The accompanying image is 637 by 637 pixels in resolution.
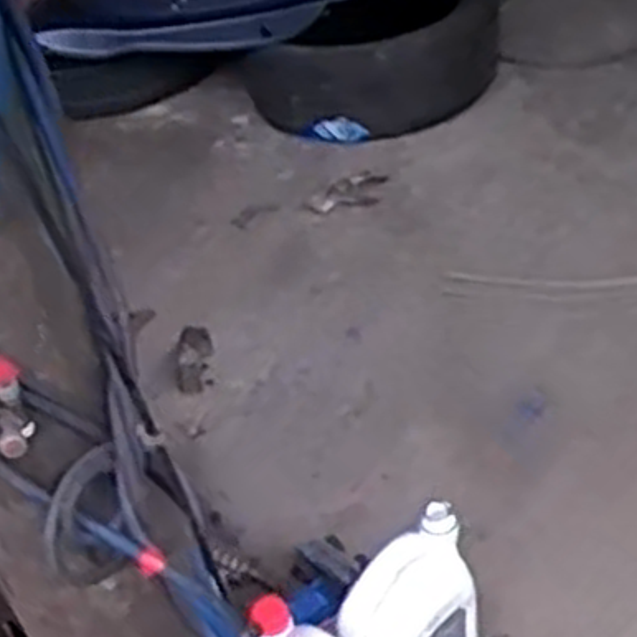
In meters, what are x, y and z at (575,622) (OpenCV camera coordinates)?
(0.359, 0.427, 1.687)

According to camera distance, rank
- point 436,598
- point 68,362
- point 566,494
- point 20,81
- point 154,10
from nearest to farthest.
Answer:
point 20,81, point 68,362, point 436,598, point 566,494, point 154,10

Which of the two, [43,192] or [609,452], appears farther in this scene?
[609,452]

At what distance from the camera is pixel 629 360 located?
212.4 centimetres

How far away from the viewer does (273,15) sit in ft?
8.704

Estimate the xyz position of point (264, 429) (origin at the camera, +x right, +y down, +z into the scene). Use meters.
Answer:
(-0.094, 0.194, 2.083)

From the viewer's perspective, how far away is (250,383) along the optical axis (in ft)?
7.047

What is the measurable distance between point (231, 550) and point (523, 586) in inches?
17.52

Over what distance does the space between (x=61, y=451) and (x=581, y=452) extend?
1067mm

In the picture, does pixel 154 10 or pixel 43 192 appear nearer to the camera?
pixel 43 192

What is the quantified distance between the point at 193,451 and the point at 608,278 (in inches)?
33.77

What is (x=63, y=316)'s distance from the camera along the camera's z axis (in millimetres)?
1038

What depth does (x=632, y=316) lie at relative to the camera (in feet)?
7.240

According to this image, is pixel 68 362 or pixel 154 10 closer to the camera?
pixel 68 362

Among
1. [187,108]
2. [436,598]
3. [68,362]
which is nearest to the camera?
[68,362]

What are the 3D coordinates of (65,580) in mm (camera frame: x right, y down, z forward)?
(-253, 261, 1179)

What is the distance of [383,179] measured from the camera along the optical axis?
8.545 ft

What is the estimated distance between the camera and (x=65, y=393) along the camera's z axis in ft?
3.601

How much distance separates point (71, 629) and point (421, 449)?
90.8cm

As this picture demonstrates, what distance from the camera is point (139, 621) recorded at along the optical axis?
125.0 cm

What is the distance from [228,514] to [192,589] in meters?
0.741

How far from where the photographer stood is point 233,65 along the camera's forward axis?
9.311 ft

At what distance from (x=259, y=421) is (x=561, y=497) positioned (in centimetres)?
53.6
